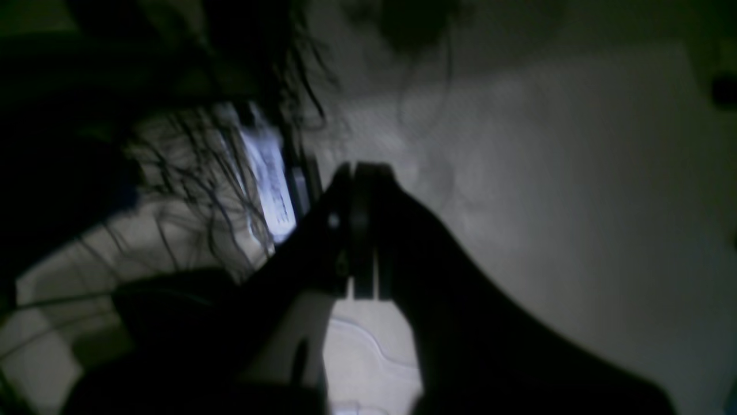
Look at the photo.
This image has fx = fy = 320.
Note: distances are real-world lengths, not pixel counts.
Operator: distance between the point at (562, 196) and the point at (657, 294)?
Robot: 8.9 cm
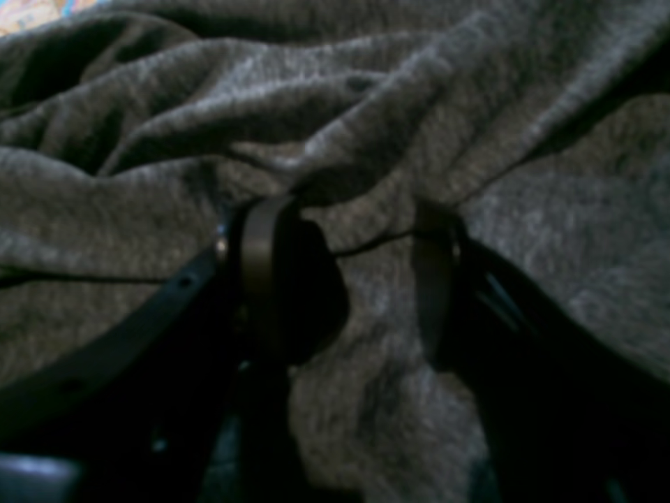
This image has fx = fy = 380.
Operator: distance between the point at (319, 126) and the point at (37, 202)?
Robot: 9.4 cm
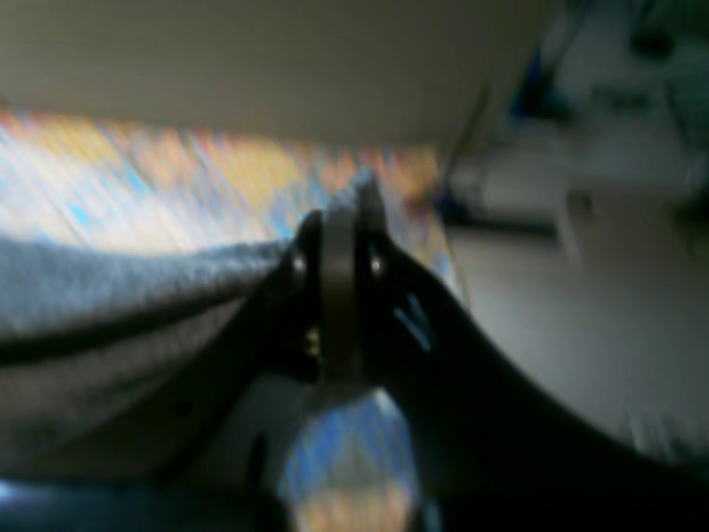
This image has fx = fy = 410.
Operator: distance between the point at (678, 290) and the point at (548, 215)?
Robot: 21.7 cm
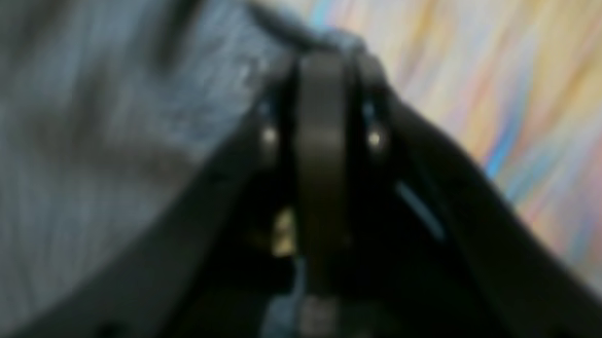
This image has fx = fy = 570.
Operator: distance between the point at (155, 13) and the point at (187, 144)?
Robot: 4.7 cm
